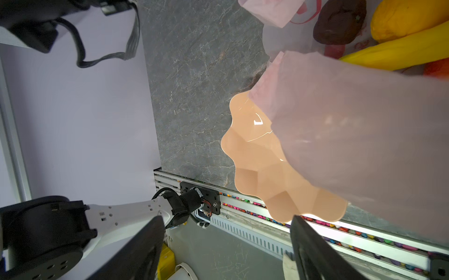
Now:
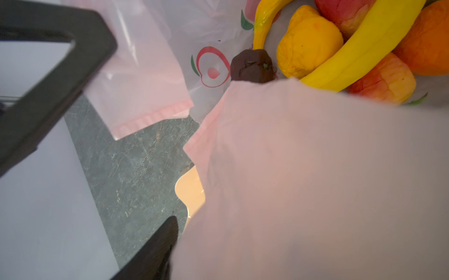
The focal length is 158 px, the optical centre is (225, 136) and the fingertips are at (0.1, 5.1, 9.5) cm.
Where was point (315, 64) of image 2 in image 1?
[408, 31]
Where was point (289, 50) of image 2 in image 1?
[392, 8]
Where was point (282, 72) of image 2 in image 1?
[370, 30]
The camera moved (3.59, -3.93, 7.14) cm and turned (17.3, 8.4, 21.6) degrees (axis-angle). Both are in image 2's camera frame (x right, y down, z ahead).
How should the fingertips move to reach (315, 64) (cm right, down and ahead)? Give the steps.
Match in image 1: (408, 31)
Lens distortion: small
Without the rotation = (408, 31) rotated by (-17.3, -8.4, -21.6) degrees = (310, 58)
Shift in y = 58 - 64 = -6 px, too small to triangulate
Estimated depth ≈ 16.0 cm
Right of the camera ≈ 9.2 cm
Down from the camera ≈ -6.9 cm
Offset = (right, down, depth) - fingertips = (9.2, -6.9, 16.0) - (0.1, 5.1, 9.5) = (9.1, -12.0, 6.5) cm
Between the fingers? no
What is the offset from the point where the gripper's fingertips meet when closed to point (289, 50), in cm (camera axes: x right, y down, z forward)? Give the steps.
Match in image 1: (392, 8)
Lens distortion: small
Without the rotation = (392, 8) rotated by (-17.3, -8.4, -21.6) degrees = (292, 48)
Shift in x = 292 - 289 = 3 px, too small to triangulate
Estimated depth ≈ 16.9 cm
Right of the camera ≈ 6.9 cm
Down from the camera ≈ -8.7 cm
Offset = (right, down, depth) - fingertips = (6.9, -8.7, 16.9) - (0.1, 5.1, 9.5) = (6.8, -13.8, 7.4) cm
Between the fingers? no
